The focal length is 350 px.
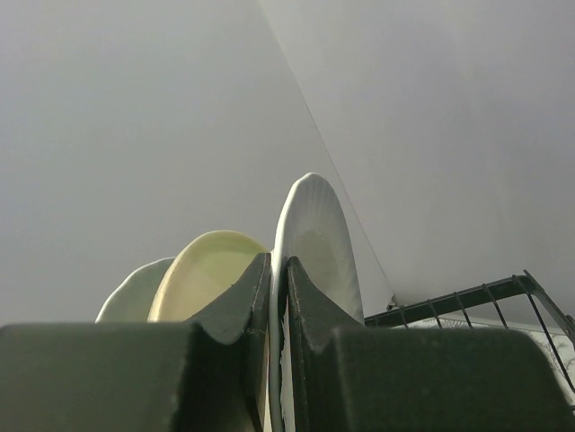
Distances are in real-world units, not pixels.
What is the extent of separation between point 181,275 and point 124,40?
347mm

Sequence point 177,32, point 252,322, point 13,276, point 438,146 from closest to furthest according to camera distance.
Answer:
1. point 252,322
2. point 13,276
3. point 177,32
4. point 438,146

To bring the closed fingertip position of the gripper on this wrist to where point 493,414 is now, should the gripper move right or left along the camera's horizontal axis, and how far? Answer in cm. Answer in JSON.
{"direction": "right", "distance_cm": 1.9}

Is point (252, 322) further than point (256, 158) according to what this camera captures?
No

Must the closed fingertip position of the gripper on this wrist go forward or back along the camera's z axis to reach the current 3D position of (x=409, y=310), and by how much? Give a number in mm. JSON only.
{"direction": "forward", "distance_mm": 153}

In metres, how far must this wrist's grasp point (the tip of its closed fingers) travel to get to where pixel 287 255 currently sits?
0.007

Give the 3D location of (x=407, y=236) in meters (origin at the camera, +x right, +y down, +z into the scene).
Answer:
(0.219, 0.029, 0.606)

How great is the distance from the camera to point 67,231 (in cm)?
35.3

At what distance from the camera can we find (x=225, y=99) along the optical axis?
48.5 cm

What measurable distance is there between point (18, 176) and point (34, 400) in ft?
1.262

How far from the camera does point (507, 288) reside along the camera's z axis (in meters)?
0.270

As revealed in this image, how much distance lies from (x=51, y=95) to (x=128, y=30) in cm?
12.3

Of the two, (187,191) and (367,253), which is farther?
(367,253)

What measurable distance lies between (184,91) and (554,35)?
0.408m

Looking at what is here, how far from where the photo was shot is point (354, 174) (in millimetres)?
604

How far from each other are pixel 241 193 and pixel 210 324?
419mm

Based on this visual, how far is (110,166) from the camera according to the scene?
0.385m

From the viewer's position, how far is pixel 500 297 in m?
0.276

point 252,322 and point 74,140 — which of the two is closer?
point 252,322

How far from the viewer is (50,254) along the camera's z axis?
0.341 meters

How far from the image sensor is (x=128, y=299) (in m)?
0.206

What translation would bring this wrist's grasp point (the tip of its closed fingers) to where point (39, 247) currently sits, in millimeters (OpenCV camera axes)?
(-231, 9, 188)

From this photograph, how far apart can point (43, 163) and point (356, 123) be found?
0.415 m

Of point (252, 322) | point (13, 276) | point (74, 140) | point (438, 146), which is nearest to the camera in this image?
point (252, 322)

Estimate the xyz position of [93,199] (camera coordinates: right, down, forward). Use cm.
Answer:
(-19.8, -2.1, 37.2)

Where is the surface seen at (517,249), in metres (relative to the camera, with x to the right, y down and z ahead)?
(0.335, 0.043, 0.491)

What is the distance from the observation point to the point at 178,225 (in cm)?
42.7
